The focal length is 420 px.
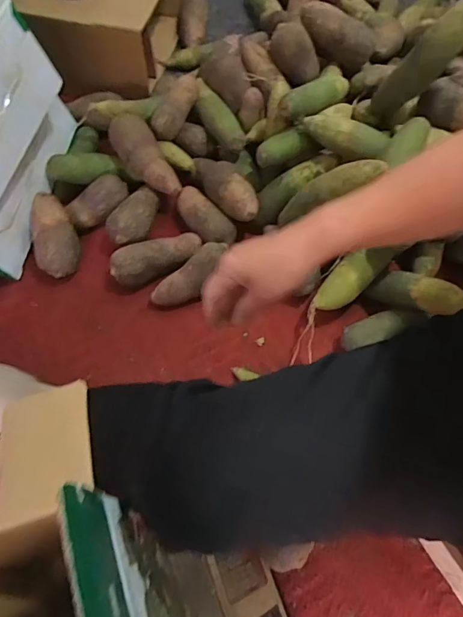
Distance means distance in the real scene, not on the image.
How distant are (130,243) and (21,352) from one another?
0.856ft

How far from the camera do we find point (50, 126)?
794mm

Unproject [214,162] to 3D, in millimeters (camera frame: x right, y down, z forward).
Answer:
(-34, -290, 824)

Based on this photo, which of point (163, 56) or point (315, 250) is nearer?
point (315, 250)

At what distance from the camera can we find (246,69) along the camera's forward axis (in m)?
0.85

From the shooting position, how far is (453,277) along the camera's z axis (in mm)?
756

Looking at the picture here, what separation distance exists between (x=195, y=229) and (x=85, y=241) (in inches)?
8.99

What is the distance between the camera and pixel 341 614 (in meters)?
0.54

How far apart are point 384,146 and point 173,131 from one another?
39.9cm

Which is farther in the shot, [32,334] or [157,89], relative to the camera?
[157,89]

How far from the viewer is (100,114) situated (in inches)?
32.31

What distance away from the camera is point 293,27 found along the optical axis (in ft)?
2.69

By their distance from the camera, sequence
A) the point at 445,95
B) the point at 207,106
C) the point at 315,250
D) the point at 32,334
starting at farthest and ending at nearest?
the point at 207,106 → the point at 32,334 → the point at 445,95 → the point at 315,250

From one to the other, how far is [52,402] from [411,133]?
63.5cm

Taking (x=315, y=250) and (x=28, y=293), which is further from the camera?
(x=28, y=293)

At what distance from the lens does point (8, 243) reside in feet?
2.41

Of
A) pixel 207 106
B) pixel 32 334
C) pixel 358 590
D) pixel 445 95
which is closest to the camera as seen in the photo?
pixel 358 590

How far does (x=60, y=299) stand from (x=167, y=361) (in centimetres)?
24.3

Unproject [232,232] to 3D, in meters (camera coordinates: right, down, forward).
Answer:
(0.002, -0.136, 0.745)

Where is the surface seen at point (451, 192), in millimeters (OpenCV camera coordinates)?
(160, -84, 303)

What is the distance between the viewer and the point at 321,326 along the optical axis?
2.402 ft

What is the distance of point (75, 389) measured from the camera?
1.025 feet

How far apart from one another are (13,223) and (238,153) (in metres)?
0.43
